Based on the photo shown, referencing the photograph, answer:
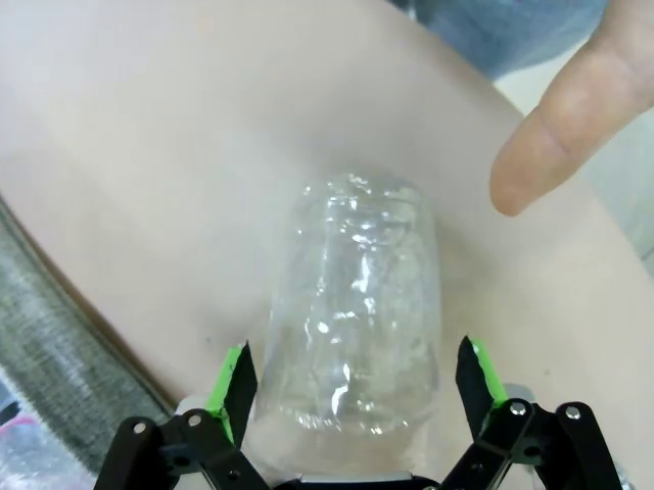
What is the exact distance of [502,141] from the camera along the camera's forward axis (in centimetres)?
17.2

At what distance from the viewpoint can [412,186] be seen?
0.18m

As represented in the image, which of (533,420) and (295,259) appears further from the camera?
(295,259)

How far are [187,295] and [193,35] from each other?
0.14 meters

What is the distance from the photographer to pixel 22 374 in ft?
0.42

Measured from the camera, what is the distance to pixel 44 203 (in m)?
0.19

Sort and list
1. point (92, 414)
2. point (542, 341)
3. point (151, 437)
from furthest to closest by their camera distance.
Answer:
point (542, 341)
point (92, 414)
point (151, 437)

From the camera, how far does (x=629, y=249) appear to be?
6.76 inches

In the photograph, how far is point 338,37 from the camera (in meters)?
0.17

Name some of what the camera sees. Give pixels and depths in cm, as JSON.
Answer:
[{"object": "cup", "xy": [354, 316], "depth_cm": 14.7}]

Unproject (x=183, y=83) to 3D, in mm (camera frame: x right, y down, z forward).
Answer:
(-77, -94, 179)

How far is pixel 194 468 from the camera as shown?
0.09 metres

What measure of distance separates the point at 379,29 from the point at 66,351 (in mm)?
235

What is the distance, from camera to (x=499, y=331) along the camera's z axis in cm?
18.2

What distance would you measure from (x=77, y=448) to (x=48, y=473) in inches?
0.82

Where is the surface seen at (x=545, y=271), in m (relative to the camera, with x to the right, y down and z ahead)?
(0.118, 0.008, 0.177)

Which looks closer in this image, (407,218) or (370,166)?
(407,218)

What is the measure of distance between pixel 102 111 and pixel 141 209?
6.8cm
